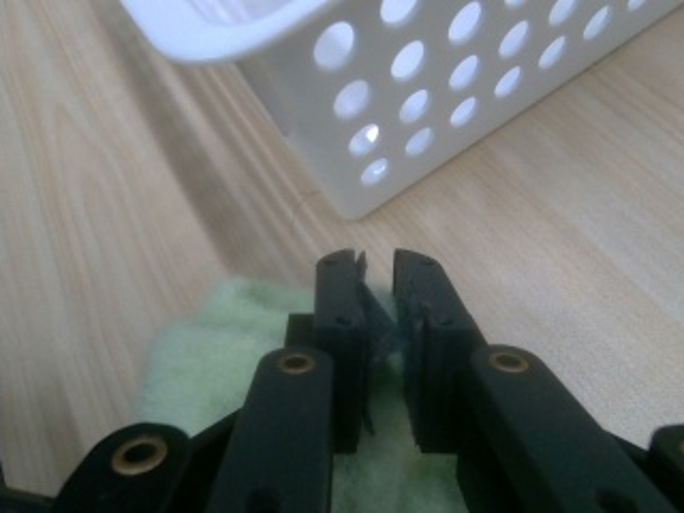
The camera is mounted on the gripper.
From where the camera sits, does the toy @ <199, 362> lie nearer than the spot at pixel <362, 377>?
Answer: no
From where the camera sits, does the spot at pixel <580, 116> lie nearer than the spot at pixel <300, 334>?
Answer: no
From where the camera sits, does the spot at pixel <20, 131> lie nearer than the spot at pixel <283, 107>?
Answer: no
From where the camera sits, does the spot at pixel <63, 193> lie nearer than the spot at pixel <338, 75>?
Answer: no
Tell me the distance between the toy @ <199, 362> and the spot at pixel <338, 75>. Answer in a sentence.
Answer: My estimate is 9.0 cm.
